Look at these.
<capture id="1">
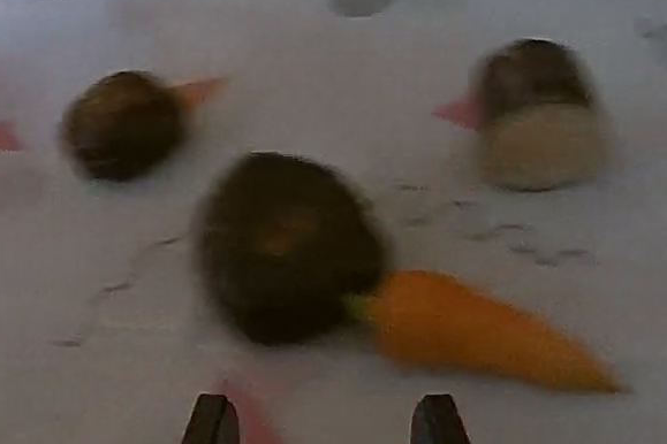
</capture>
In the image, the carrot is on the right.
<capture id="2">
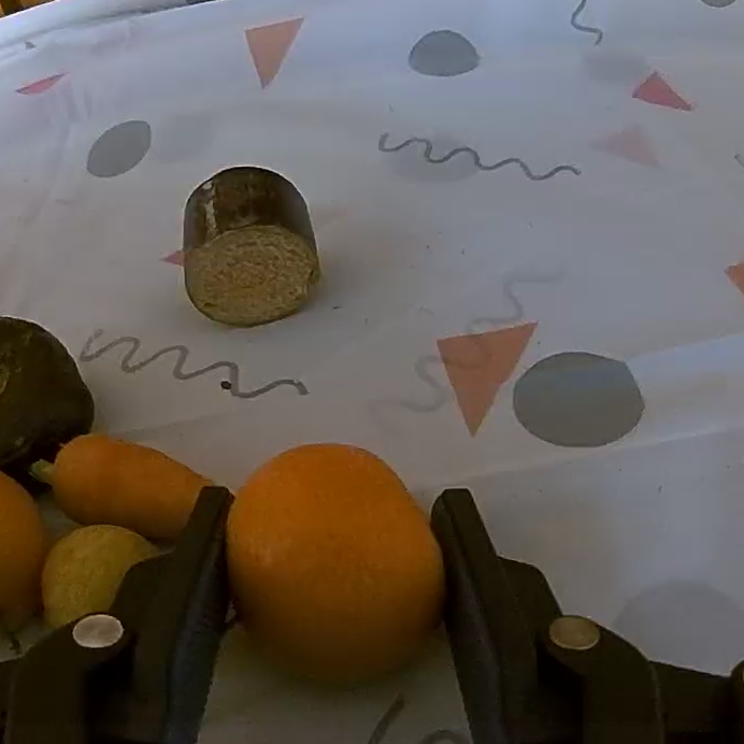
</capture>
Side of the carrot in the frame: left.
